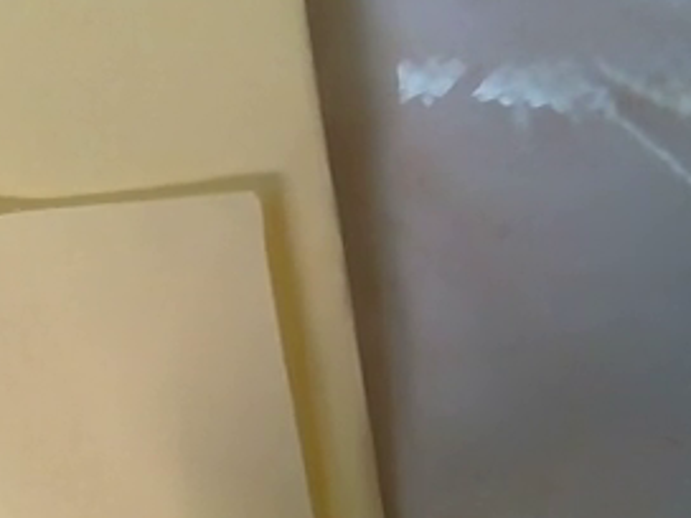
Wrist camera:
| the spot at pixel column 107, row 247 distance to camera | 8 centimeters |
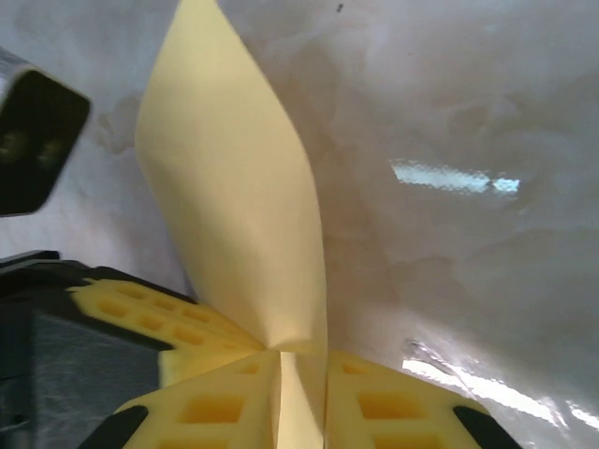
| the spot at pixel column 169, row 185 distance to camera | 15 centimeters |
